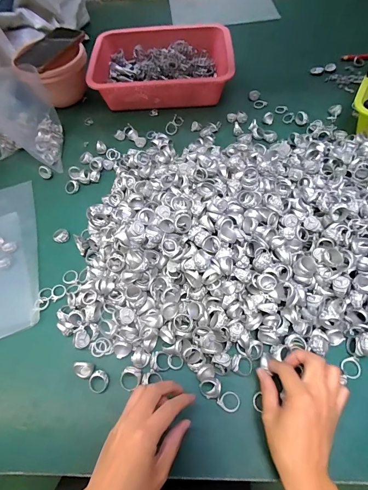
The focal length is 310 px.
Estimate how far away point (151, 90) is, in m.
0.65
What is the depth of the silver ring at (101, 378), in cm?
38.8
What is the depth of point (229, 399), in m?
0.37
